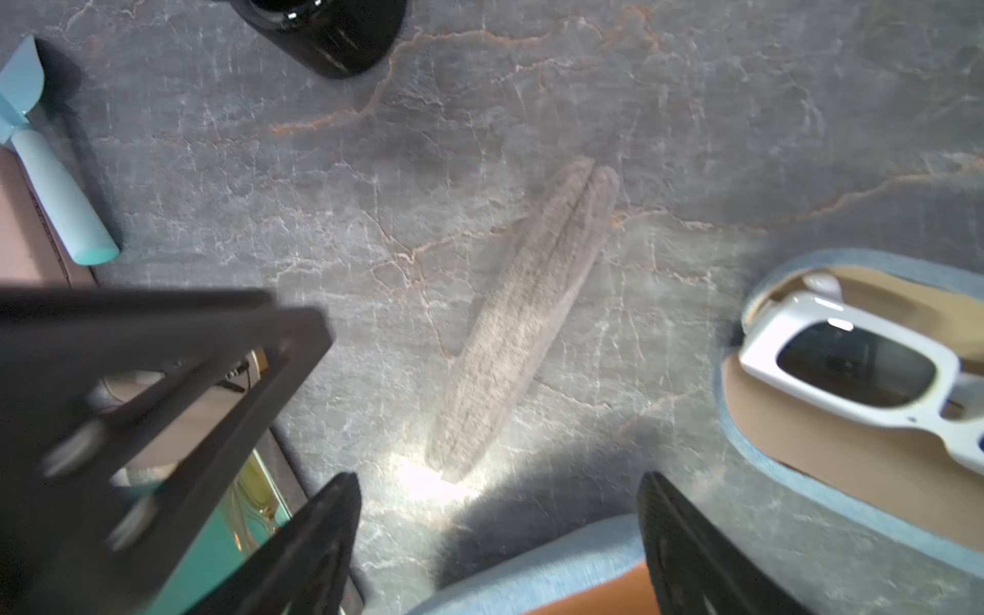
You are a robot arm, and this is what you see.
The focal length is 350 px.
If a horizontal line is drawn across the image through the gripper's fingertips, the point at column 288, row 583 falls below it.
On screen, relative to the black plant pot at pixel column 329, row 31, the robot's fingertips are lower.
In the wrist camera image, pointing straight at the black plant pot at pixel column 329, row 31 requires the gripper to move up.
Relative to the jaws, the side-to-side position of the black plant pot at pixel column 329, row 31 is 8.7cm to the left.
